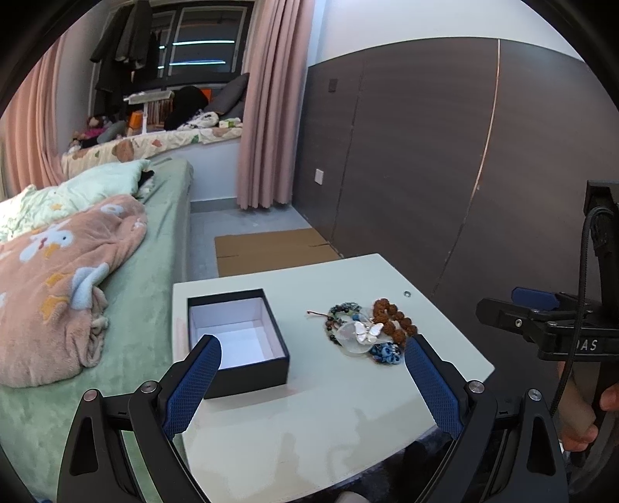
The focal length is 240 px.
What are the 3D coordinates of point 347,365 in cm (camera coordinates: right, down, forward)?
(4.7, 12.7, 29.4)

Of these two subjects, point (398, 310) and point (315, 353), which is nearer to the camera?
point (315, 353)

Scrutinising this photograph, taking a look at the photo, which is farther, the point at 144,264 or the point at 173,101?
the point at 173,101

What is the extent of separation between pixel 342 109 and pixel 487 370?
1.314m

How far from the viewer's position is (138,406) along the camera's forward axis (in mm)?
52

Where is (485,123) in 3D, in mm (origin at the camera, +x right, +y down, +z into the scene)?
(522, -436, 468)

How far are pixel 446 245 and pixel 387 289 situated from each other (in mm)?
438

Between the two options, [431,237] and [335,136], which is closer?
[431,237]

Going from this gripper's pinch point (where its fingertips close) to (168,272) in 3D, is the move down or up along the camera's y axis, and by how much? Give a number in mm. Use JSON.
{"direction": "up", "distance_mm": 28}

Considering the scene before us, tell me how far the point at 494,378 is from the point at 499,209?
0.533 m

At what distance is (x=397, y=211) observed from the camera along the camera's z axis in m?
0.906

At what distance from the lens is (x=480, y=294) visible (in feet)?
1.999

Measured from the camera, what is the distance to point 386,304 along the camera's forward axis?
14.35 inches

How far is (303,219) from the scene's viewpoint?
173.2cm

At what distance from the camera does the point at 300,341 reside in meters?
0.319

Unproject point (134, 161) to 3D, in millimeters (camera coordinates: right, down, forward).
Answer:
(-727, -441, 709)

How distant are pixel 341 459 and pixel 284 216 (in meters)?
1.671

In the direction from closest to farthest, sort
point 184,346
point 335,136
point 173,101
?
point 184,346
point 335,136
point 173,101

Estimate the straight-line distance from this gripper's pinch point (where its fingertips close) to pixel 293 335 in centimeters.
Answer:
20.5

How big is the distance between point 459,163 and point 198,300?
79.2 centimetres

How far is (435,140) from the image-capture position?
66.3 cm

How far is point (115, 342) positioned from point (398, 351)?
0.412 m

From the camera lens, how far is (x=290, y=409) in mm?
233

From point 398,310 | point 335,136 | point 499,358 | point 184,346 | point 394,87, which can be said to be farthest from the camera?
point 335,136

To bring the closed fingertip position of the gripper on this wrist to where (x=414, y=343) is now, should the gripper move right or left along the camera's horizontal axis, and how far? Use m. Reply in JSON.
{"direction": "right", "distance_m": 0.047}

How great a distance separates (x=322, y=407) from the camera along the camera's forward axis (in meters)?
0.239

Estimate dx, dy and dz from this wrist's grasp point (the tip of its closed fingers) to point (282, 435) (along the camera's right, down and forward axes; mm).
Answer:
(-29, 140, 74)
